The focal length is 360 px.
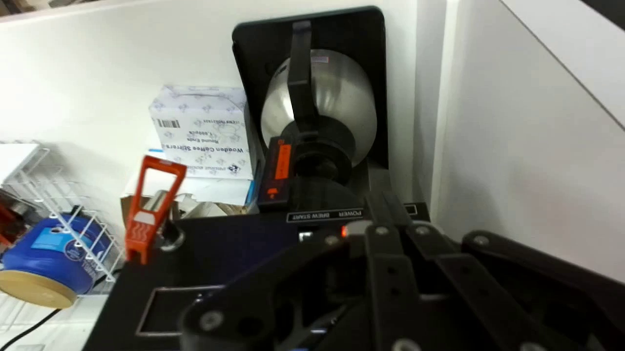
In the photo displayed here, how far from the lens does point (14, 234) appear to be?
77.6cm

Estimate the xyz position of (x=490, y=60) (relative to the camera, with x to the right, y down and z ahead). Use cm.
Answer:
(13.6, -9.0, 27.8)

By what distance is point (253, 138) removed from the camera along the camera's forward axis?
590 mm

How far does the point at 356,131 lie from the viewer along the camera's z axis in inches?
18.76

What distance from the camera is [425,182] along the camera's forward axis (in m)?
0.550

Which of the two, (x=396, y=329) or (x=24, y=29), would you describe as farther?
(x=24, y=29)

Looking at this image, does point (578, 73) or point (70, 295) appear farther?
point (70, 295)

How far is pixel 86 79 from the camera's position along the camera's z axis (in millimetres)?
577

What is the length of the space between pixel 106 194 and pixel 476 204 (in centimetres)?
72.8

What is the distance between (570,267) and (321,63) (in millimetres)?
423

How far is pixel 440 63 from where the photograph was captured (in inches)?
15.15

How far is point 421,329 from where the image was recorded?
7.5cm

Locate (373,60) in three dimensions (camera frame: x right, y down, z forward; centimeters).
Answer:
(8.5, -16.9, 52.1)

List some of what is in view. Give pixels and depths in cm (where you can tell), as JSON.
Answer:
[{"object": "blue jar", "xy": [53, 251], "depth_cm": 74.1}, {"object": "black plate", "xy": [254, 44], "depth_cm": 51.5}, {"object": "orange lever", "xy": [139, 236], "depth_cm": 21.4}, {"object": "steel coffee pot", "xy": [342, 102], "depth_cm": 46.7}, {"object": "red light", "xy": [344, 231]}, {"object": "dark panel", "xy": [234, 258], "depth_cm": 24.2}]

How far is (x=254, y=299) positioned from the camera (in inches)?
3.64

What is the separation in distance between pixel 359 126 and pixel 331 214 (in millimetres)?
244

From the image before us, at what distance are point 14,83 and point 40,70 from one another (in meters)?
0.059

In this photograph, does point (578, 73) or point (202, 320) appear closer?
point (202, 320)
